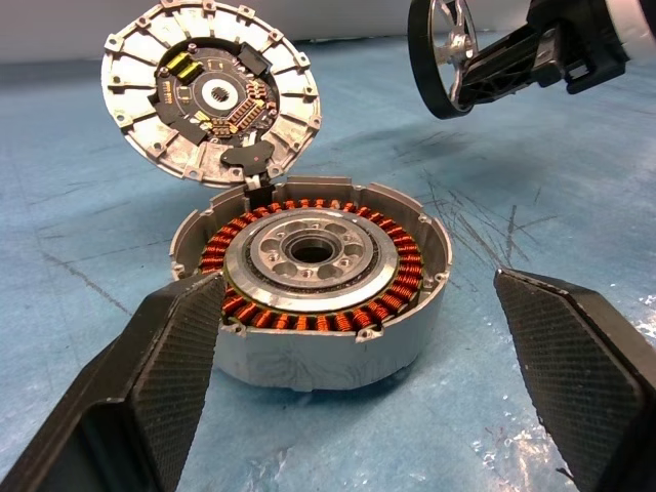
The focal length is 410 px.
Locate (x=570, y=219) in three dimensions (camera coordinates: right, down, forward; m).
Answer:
(0.134, -0.017, 0.221)

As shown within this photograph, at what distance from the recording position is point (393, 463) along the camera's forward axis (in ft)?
0.368

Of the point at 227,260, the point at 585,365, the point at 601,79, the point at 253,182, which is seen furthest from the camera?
the point at 601,79

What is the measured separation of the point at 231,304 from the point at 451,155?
213 mm

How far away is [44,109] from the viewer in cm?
33.5

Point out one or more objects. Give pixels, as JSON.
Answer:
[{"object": "rotor", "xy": [441, 52]}]

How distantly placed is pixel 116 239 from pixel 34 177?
0.317 ft

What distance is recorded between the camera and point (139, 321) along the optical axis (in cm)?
7.1

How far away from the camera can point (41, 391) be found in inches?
4.97

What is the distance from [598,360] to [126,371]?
0.076 metres

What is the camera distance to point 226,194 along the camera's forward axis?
0.162 meters

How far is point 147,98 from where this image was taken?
164 millimetres

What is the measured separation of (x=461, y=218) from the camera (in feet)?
0.705

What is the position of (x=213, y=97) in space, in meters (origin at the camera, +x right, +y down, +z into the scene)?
(-0.051, -0.068, 0.178)

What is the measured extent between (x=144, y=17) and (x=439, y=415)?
191 millimetres

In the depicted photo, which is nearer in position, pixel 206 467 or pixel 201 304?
pixel 201 304

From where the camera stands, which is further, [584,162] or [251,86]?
[584,162]

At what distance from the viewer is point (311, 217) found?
0.159 metres
